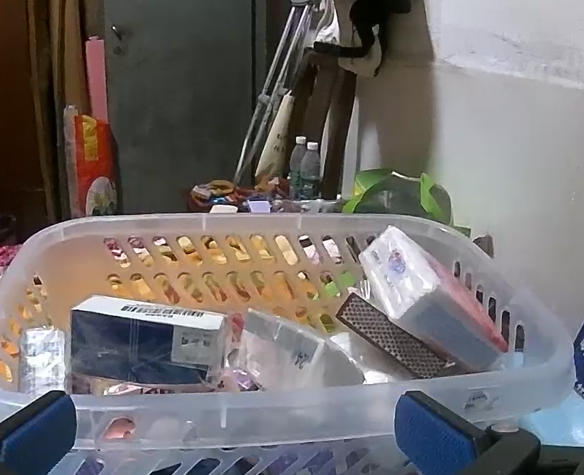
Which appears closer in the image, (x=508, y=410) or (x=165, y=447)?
(x=165, y=447)

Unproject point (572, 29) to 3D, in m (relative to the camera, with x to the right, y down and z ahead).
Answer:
(0.499, -0.369, 0.743)

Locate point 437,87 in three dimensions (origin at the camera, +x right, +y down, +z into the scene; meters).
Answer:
(0.357, -0.364, 1.168)

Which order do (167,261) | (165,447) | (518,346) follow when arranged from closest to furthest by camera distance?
(165,447)
(518,346)
(167,261)

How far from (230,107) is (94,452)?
8.461 feet

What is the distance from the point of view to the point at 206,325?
0.222 meters

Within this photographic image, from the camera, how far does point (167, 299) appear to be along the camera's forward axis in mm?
339

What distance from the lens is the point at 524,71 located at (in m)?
0.883

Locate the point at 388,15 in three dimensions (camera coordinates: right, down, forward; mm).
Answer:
(280, -619, 1312)

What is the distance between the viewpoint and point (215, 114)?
2.613 m

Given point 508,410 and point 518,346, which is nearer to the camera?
point 508,410

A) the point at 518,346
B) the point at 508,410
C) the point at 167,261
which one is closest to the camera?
the point at 508,410

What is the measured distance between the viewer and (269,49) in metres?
2.558

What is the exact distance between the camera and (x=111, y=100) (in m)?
2.388

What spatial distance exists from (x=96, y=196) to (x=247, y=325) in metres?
2.345

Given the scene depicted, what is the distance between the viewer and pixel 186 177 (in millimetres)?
2656

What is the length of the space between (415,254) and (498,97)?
869 mm

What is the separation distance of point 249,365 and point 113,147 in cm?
240.4

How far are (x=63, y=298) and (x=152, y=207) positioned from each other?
2.414 meters

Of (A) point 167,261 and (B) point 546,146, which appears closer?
(A) point 167,261

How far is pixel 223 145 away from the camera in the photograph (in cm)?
267.4

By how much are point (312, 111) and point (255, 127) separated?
0.274m

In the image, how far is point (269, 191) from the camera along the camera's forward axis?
1717 millimetres
